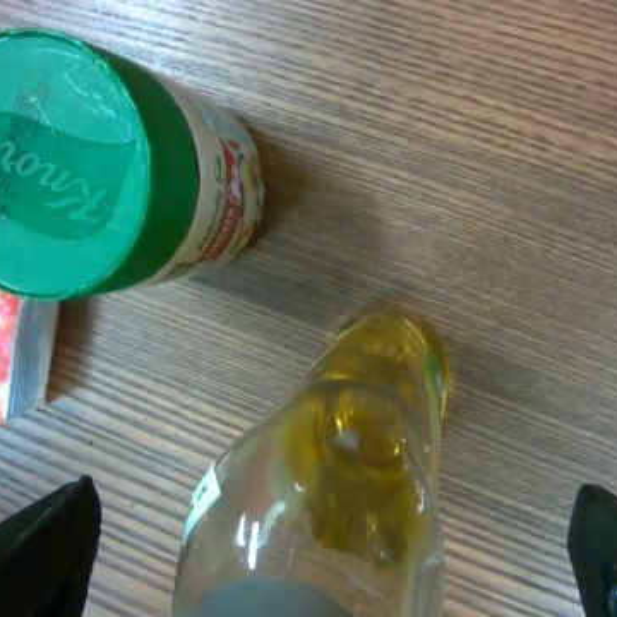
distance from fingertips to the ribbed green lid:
0.105 meters
